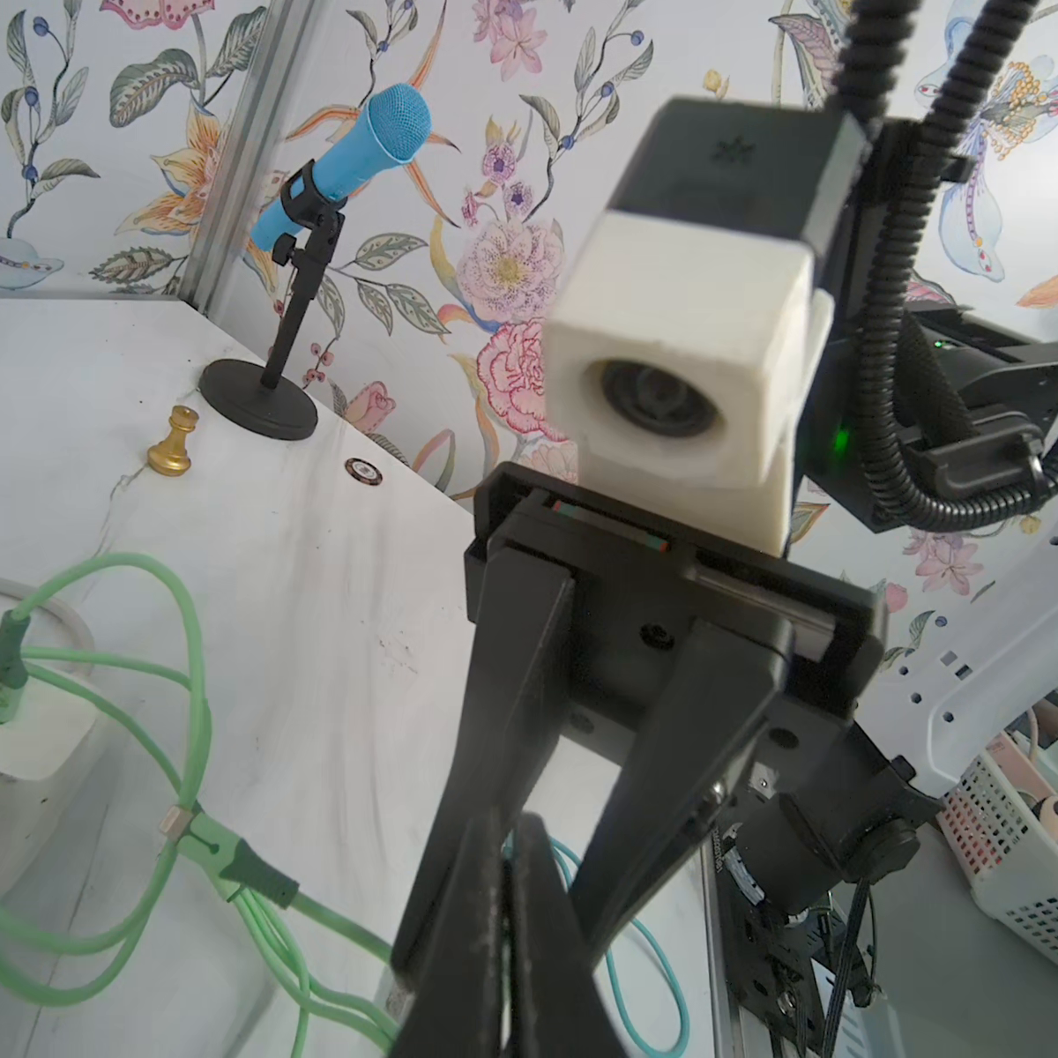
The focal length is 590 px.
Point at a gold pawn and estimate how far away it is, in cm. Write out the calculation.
Location: (168, 457)
Edge pixels: (166, 475), (177, 406)
Apparent size = √((177 − 166)² + (475 − 406)²) = 70 px
Real size ≈ 4.9 cm
Distance = focal length × real size ÷ apparent size = 590 × 4.9 ÷ 70 = 41.3 cm
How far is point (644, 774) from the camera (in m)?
0.11
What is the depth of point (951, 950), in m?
0.52
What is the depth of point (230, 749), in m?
0.30
